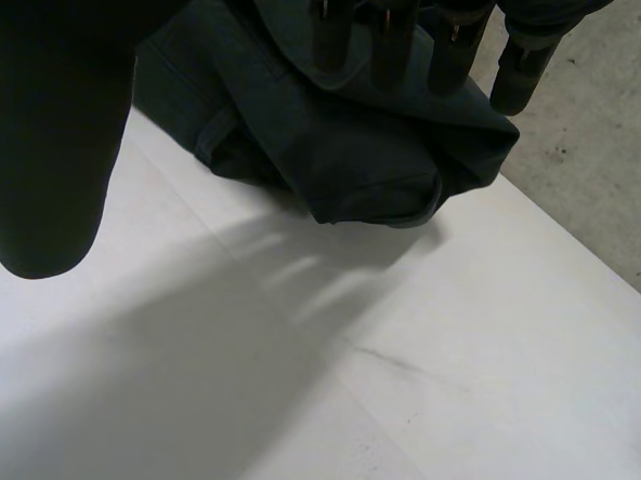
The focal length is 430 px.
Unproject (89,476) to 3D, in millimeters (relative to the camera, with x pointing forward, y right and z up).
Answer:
(146, -81, -83)

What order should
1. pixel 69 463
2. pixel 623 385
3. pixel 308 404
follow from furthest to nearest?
pixel 623 385
pixel 308 404
pixel 69 463

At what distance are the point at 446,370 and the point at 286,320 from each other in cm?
10.5

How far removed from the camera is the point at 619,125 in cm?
55.5

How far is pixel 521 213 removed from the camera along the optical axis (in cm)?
55.1

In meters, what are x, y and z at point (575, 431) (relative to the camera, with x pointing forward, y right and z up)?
(0.278, 0.166, -0.125)

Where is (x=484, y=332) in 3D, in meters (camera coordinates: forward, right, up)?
(0.297, 0.114, -0.064)

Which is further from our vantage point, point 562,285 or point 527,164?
point 527,164

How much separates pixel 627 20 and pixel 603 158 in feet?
0.547

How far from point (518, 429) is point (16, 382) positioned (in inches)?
10.16

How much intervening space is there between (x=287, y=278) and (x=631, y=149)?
1.778 feet

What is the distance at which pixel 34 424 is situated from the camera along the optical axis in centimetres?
14.9

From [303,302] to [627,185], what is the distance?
1.775 ft

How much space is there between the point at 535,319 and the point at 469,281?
0.069 metres

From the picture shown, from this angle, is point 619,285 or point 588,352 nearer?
point 588,352

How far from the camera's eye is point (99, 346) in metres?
0.174

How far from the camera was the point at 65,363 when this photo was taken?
165mm

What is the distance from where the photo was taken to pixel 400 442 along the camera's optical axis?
21.2 cm

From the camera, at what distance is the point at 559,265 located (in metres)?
0.480

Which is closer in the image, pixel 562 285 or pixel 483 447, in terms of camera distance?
pixel 483 447

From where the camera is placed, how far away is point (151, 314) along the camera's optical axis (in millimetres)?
192

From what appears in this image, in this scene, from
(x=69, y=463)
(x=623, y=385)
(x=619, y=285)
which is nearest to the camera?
(x=69, y=463)

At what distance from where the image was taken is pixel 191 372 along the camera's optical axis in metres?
0.184
